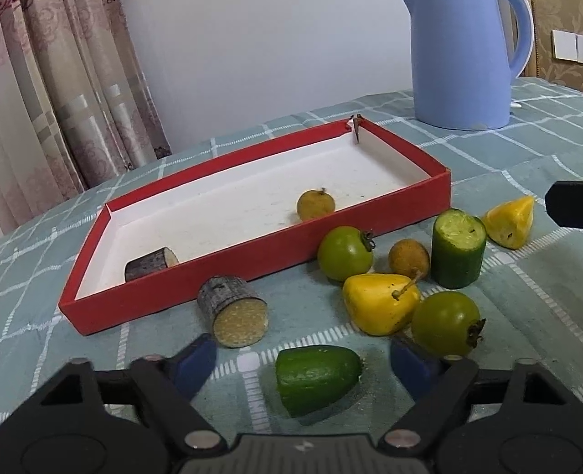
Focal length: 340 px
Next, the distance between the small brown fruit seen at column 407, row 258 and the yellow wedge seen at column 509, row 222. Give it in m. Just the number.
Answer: 0.083
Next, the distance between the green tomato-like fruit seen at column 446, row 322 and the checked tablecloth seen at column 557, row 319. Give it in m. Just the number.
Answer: 0.083
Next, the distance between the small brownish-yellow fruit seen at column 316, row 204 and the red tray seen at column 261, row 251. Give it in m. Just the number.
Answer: 0.064
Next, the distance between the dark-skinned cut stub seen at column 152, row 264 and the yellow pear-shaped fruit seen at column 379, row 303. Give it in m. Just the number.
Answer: 0.152
